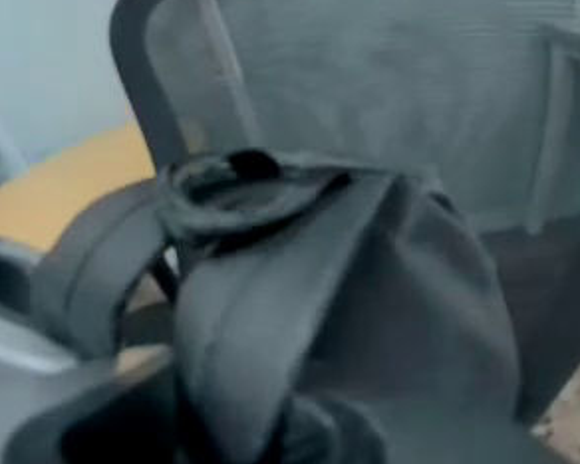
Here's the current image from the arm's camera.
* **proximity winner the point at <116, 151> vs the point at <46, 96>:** the point at <116, 151>
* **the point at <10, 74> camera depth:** 70 centimetres
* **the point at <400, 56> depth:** 20 centimetres
